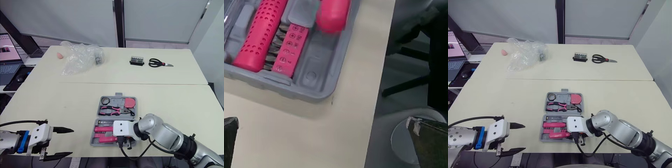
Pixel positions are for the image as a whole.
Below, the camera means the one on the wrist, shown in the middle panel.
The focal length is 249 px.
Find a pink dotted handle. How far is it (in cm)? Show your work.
Location: (264, 20)
Edge pixels: (254, 16), (278, 27)
Size in pixels = sqrt((278 - 254)^2 + (27 - 16)^2) = 26 px
Physical size: about 2.1 cm
Depth = focal length * physical size / size in pixels = 249 * 2.1 / 26 = 20.1 cm
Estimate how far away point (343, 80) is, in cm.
20.8
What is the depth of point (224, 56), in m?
0.183
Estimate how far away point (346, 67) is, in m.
0.212
